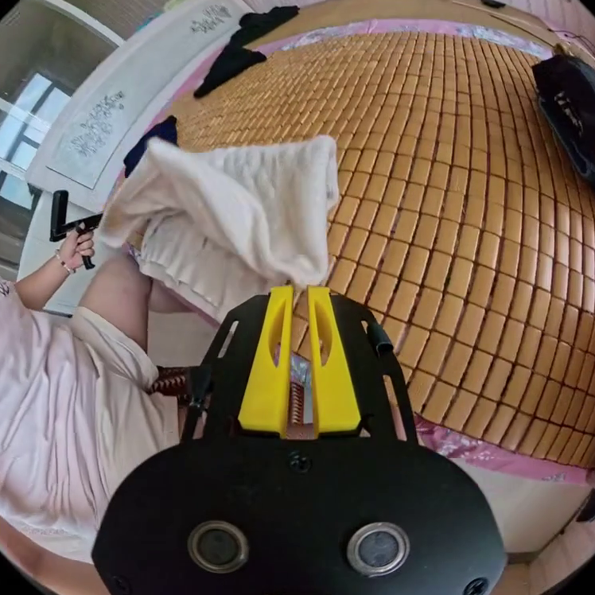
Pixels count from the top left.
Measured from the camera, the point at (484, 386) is 151 mm away.
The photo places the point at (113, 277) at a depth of 459 mm.
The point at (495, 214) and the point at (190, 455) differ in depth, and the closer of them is the point at (190, 455).
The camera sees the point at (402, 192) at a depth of 223 mm.
